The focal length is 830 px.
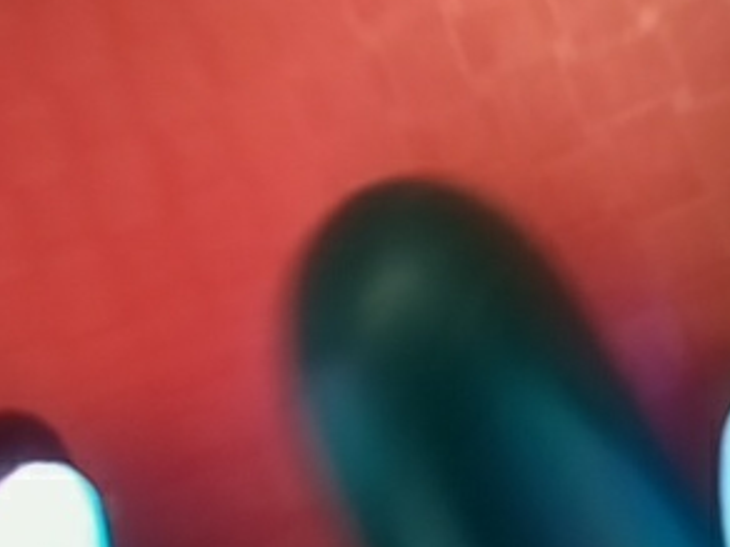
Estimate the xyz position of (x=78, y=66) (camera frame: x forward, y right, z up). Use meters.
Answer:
(0.089, -0.031, 0.022)

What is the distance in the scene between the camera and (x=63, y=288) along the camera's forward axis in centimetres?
9.4

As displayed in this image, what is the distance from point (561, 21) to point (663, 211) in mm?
23

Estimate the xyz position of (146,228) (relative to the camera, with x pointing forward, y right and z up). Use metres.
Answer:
(0.091, -0.024, 0.005)

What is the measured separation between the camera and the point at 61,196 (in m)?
0.09

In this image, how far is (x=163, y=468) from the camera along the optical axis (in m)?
0.10

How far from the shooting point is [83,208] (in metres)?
0.09

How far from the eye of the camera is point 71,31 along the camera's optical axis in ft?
0.29

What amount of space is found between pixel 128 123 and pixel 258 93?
0.57 inches

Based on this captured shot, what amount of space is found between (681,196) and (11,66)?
0.07 meters

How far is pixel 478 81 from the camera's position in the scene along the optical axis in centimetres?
8.6

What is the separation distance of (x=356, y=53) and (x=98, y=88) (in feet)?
0.09

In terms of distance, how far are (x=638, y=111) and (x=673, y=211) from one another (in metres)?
0.01

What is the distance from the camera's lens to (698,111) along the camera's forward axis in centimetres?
8.3

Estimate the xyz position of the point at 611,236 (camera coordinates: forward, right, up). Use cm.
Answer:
(8.6, 2.6, 0.4)

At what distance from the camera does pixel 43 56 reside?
0.09 meters

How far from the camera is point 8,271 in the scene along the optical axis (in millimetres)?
94
